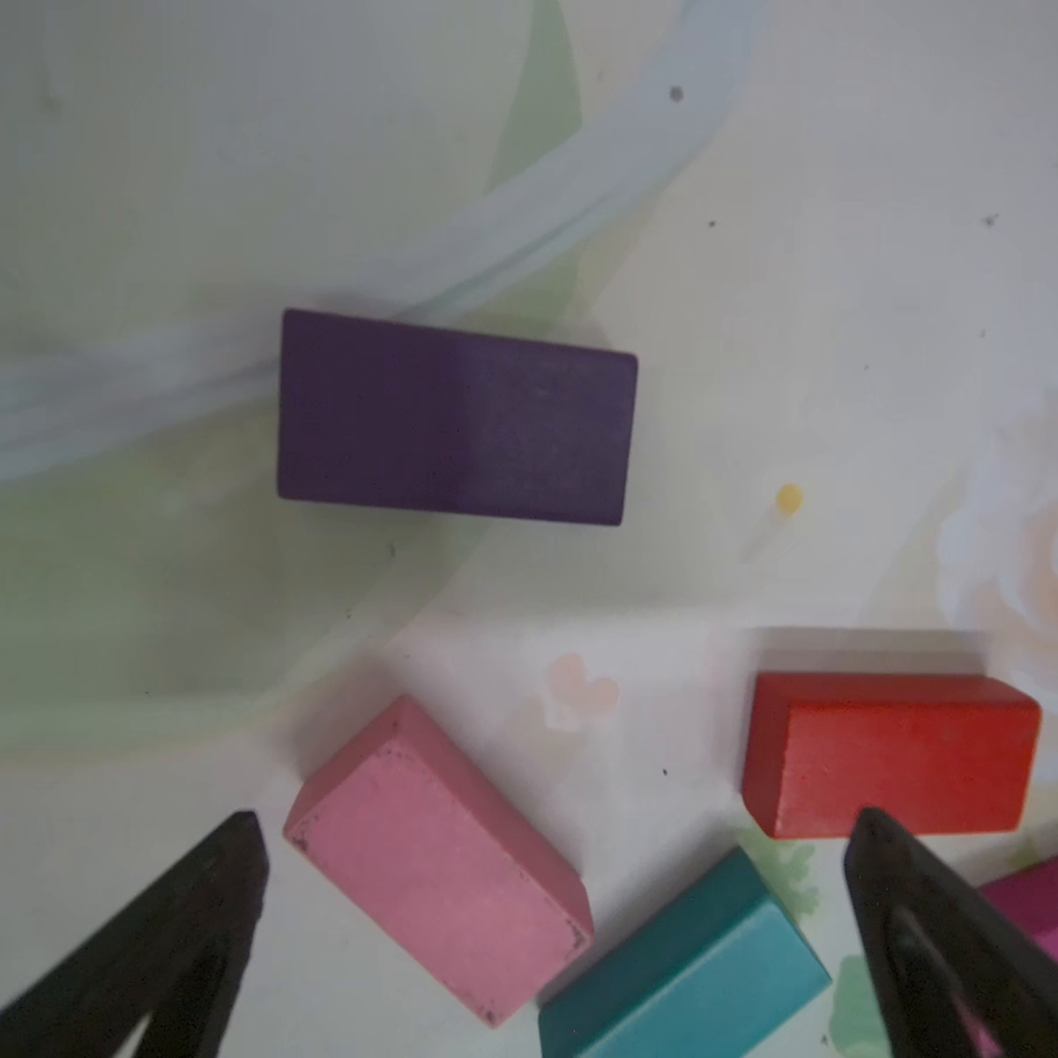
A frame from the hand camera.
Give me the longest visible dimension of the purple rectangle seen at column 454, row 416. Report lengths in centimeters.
The object referred to as the purple rectangle seen at column 454, row 416 is roughly 6.0 cm long.

